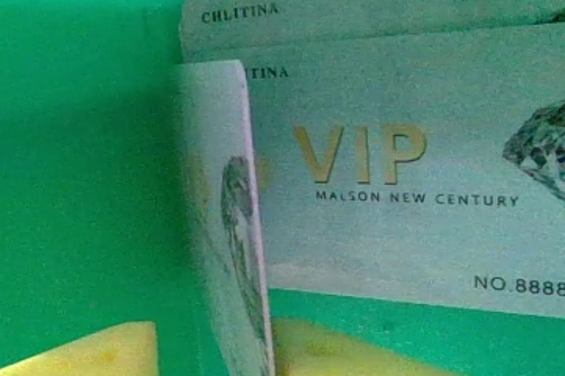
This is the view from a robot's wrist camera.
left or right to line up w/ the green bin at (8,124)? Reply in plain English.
Aligning the TCP with the green bin at (8,124) requires a shift to the left.
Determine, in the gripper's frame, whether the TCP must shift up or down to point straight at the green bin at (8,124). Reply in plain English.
For pointing at the green bin at (8,124), the required vertical shift in the gripper's own frame is up.
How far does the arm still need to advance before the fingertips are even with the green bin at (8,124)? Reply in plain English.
The fingertips would draw even with the green bin at (8,124) after a forward move of 23 millimeters.
